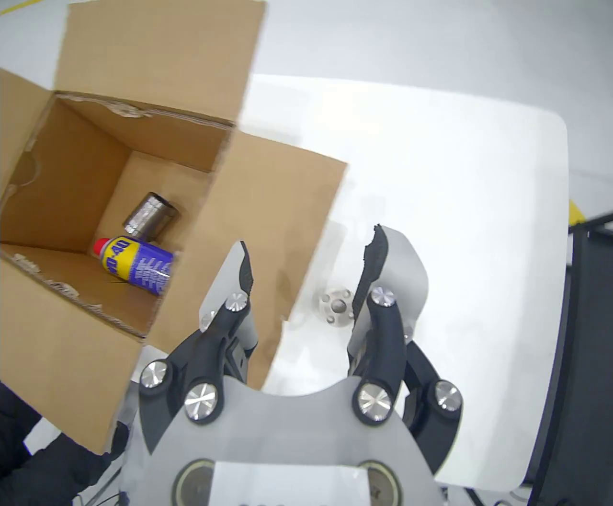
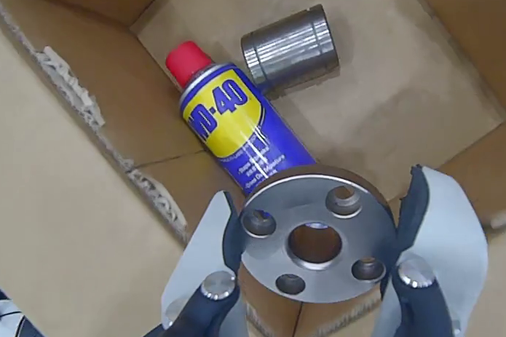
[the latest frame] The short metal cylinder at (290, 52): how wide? 0.073 meters
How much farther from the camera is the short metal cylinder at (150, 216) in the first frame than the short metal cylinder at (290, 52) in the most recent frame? 0.089 meters
